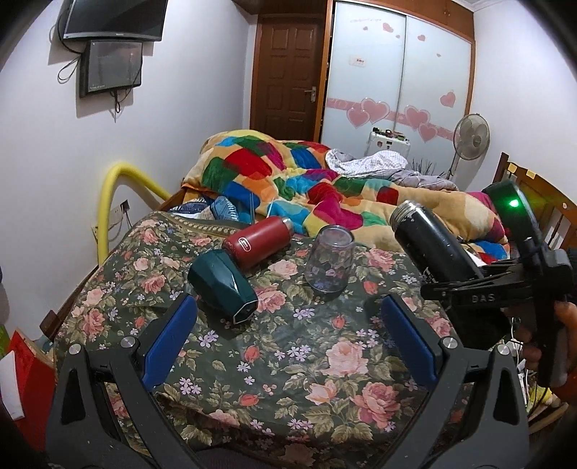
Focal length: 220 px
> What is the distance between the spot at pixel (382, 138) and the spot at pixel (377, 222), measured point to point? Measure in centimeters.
about 129.9 centimeters
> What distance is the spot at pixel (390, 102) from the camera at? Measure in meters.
about 1.661 meters
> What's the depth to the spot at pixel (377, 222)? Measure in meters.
about 0.658 meters
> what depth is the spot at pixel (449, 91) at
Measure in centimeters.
about 138.7 centimeters
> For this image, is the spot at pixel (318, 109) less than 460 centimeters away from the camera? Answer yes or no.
yes
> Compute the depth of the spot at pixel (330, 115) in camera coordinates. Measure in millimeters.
about 1874 millimeters
